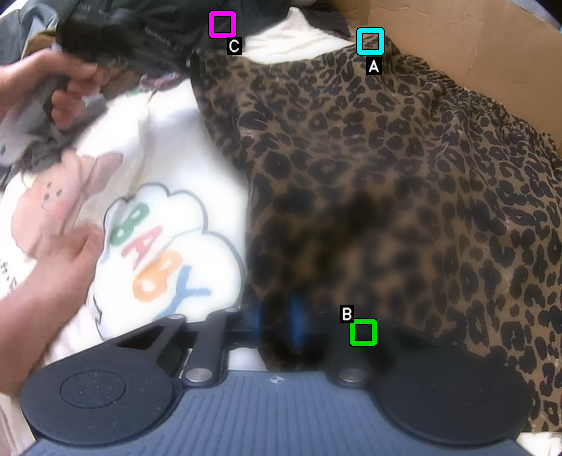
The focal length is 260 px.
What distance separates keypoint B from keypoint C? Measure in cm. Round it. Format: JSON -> {"answer_cm": 58}
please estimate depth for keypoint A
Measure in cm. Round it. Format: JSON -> {"answer_cm": 31}
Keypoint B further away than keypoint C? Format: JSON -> {"answer": false}
